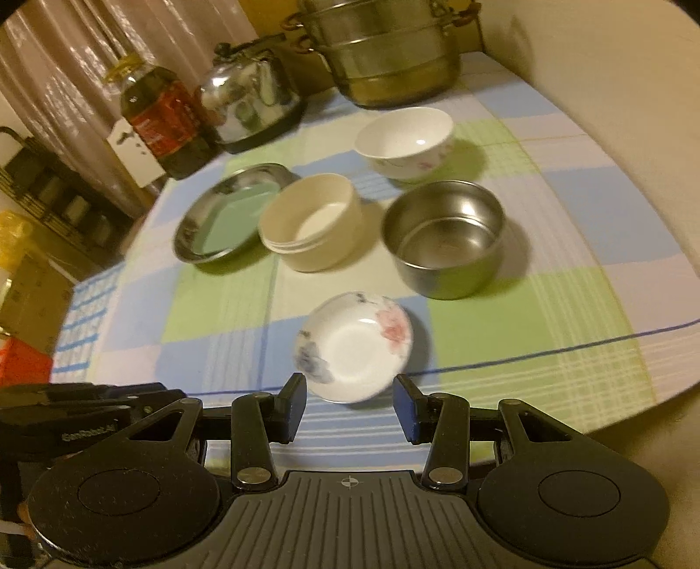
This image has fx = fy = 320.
I want the one farther from the camera, the stacked steel pot at 394,57 or the steel bowl at 444,243.
[a] the stacked steel pot
[b] the steel bowl
Answer: a
What's nearer the camera in this picture, the small flowered dish at 357,346 or the green square plate at 234,217?
[a] the small flowered dish
[b] the green square plate
Answer: a
Let me know the depth of the oil bottle at 162,118.
[a] 240.7 cm
[b] 500.9 cm
[c] 115.7 cm
[d] 55.6 cm
Answer: d
Determine whether the white china bowl at 405,140 is located at a distance greater than 20 cm from the camera.
[a] Yes
[b] No
Answer: a
what depth is the shiny kettle at 250,94 at
[a] 25.9 cm
[b] 12.4 cm
[c] 114.1 cm
[d] 54.4 cm
Answer: d
distance from the stacked steel pot at 394,57 to the green square plate at 234,217?
[a] 37.8 cm
[b] 75.1 cm
Answer: a
From the camera, how far is the steel plate at 193,247?
[a] 12.7 cm
[b] 46.7 cm
[c] 24.4 cm
Answer: b
What's nearer the camera in this picture, point 340,339 or point 84,220?
[a] point 84,220
[b] point 340,339
Answer: b
